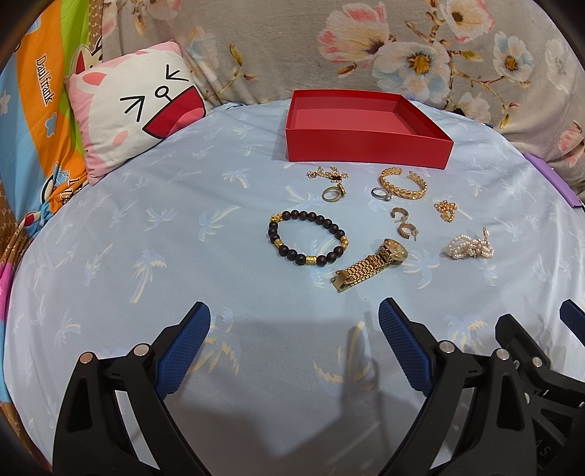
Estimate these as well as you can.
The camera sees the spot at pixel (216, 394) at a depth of 0.102 metres.
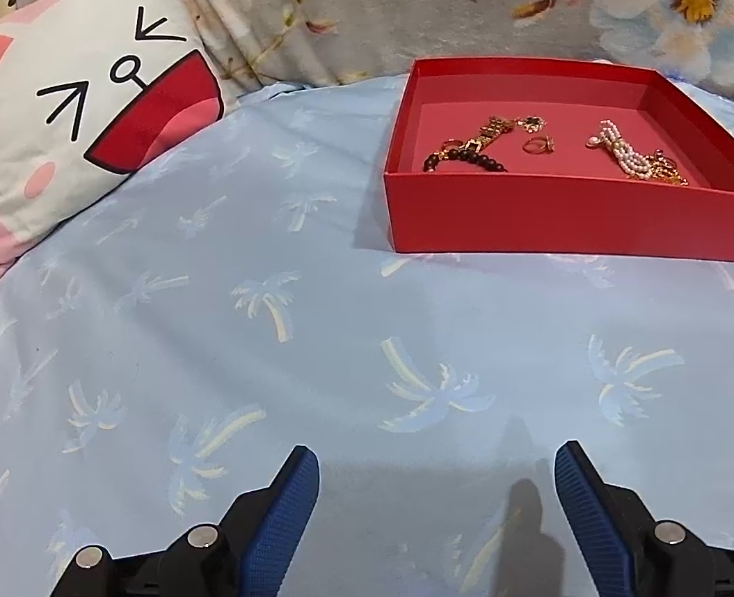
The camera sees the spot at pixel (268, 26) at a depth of 0.471 metres.
